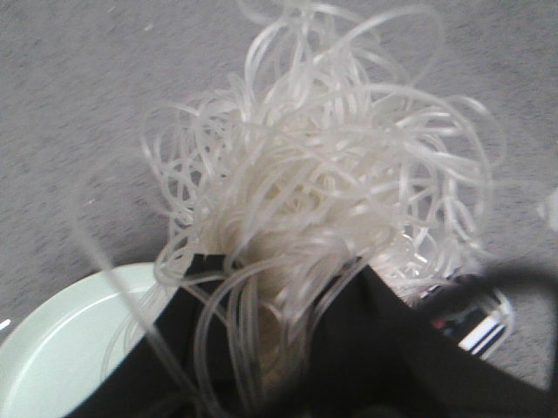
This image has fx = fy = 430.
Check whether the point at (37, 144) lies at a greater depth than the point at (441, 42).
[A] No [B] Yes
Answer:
A
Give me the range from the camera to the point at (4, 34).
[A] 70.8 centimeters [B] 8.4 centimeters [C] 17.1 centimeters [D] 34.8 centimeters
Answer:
D
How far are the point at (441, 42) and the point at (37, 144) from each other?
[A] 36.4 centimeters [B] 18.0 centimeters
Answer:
A
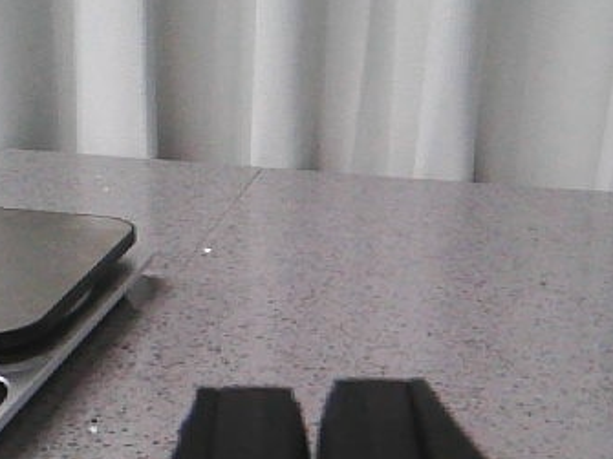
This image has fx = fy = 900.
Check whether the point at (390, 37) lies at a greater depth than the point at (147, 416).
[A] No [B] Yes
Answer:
B
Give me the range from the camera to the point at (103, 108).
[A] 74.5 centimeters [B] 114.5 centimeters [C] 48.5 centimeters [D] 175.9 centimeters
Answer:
A
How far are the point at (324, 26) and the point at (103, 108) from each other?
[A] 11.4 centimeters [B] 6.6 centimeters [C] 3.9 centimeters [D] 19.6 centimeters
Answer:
D
